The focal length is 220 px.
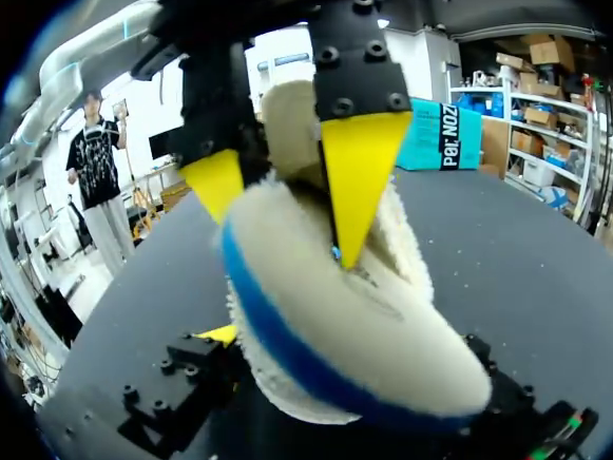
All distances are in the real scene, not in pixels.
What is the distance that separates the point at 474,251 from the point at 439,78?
4.02 meters

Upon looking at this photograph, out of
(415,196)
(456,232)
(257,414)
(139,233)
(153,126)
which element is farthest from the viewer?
(153,126)

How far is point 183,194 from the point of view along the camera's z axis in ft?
8.64

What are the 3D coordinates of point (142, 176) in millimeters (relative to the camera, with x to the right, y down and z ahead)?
(-2271, -757, 2380)

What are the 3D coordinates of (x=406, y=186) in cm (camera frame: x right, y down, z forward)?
(15.4, -7.0, 31.5)

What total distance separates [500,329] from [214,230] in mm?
294

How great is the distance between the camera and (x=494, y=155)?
4.681 feet

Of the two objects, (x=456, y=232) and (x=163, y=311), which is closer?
(x=163, y=311)

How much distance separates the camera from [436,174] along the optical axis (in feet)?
1.22

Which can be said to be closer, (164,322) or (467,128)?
(164,322)

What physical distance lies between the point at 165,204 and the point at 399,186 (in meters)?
3.09

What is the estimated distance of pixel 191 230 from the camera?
0.891 feet

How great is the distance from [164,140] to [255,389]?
10.929ft

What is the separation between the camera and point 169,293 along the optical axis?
15.9 cm

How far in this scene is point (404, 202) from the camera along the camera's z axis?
26.2 centimetres

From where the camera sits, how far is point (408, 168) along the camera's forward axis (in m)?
0.39

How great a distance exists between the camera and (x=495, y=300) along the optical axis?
0.10 m

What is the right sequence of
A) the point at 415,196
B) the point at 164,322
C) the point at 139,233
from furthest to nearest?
the point at 139,233, the point at 415,196, the point at 164,322

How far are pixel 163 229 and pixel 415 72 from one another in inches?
158.56

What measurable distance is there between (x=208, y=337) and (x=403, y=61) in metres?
4.13

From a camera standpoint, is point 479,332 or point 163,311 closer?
point 479,332

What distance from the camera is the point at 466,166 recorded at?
397mm

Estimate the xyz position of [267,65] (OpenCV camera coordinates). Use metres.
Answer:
(-0.319, -1.220, 1.299)
